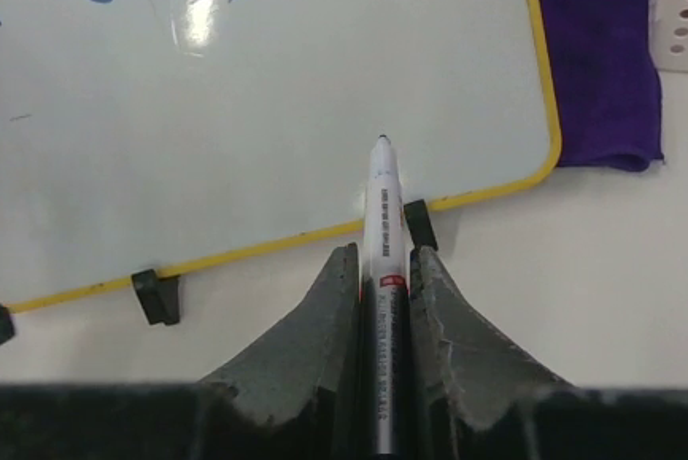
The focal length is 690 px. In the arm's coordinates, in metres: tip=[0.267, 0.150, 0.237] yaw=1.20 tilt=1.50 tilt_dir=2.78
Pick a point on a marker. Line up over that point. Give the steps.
Marker: pixel (383, 212)
Where the gripper would land: (386, 259)
Gap right in the image ≈ -0.002 m
Gap up in the image ≈ 0.016 m
Image right, in the arm's axes = (cos(yaw), sin(yaw)) = (cos(1.20), sin(1.20)) = (0.362, 0.932)
Image up, in the arm's axes = (-sin(yaw), cos(yaw)) = (-0.932, 0.362)
Move = gap right × image right + gap up × image up = -0.002 × (0.362, 0.932) + 0.016 × (-0.932, 0.362) = (-0.016, 0.004) m
Target = tip + move = (0.267, 0.150) + (-0.016, 0.004) = (0.251, 0.154) m
Distance to move = √((-0.016)² + 0.004²) = 0.016 m
Lined up already (within 0.02 m)? 0.016 < 0.02, so yes
